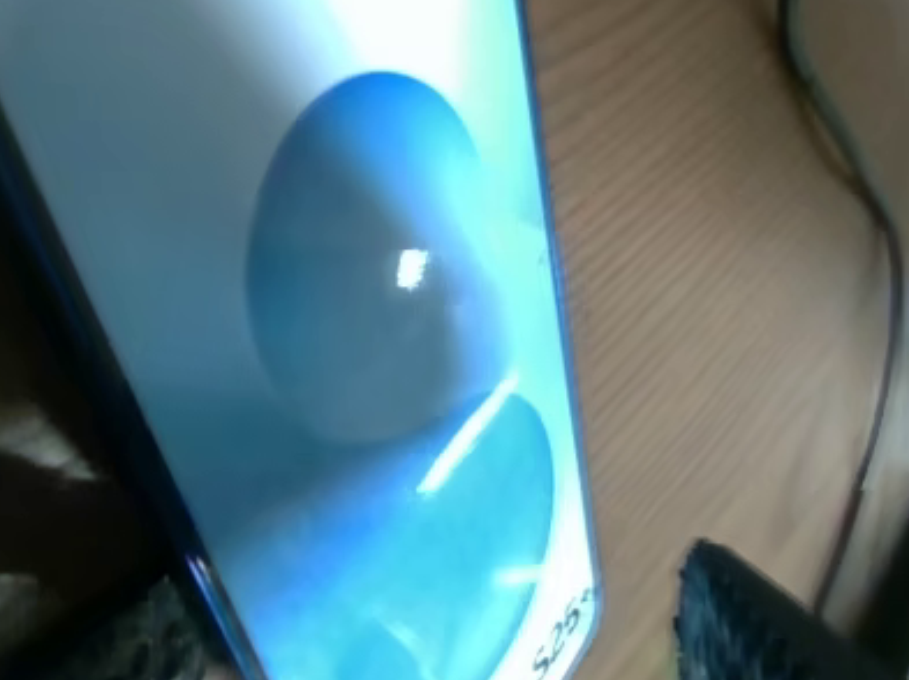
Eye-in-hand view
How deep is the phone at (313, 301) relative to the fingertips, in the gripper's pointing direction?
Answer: approx. 11 mm
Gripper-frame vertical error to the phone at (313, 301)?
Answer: 34 mm up
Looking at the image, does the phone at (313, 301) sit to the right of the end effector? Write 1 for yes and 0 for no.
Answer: 0
